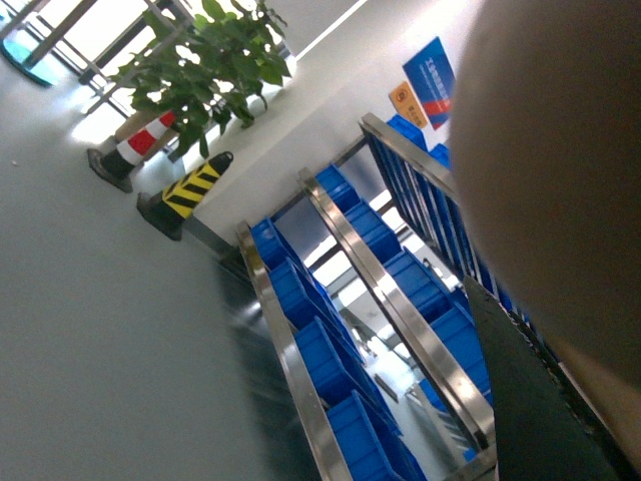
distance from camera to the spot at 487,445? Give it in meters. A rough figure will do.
That's 1.26 m.
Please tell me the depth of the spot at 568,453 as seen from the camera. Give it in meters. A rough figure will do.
The depth is 0.07 m.
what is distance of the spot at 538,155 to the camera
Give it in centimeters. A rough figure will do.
That's 6 cm.
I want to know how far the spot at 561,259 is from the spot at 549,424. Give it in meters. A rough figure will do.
About 0.03 m apart.
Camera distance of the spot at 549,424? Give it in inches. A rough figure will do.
It's roughly 3 in from the lens.
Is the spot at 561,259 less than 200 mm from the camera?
Yes
